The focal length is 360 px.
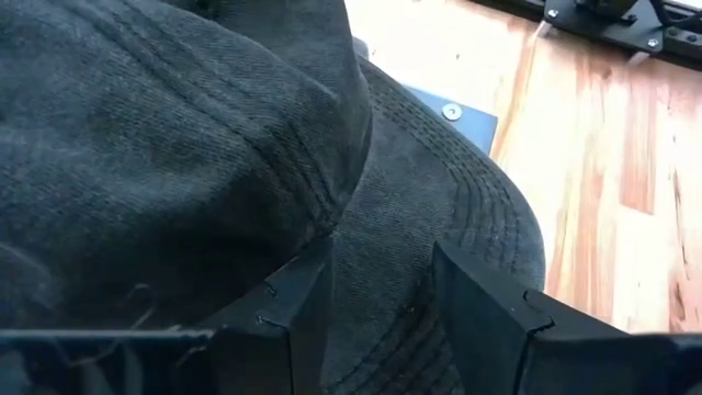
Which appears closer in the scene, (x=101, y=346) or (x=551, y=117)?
(x=101, y=346)

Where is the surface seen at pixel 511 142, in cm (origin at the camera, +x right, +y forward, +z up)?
(15.7, 35.0, 5.7)

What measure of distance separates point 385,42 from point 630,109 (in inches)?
10.74

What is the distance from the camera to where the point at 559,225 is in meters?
0.317

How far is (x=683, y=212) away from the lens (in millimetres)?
332

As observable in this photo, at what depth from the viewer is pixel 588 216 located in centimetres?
32.3

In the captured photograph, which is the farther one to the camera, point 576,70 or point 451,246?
point 576,70

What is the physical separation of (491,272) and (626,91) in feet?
1.405

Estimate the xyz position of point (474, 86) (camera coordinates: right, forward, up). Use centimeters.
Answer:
(12.9, 37.6, 12.1)

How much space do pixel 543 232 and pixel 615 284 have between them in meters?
0.071

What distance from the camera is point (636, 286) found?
300 millimetres

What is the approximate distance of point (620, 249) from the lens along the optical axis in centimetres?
31.2

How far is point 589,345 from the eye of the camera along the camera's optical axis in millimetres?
47

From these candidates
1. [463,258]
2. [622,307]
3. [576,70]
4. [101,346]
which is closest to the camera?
[101,346]

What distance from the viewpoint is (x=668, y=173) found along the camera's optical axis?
0.348 metres

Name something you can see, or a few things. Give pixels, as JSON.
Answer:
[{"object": "hat", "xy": [165, 165]}]

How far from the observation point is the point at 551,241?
0.310 metres

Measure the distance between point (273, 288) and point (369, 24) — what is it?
0.390 meters
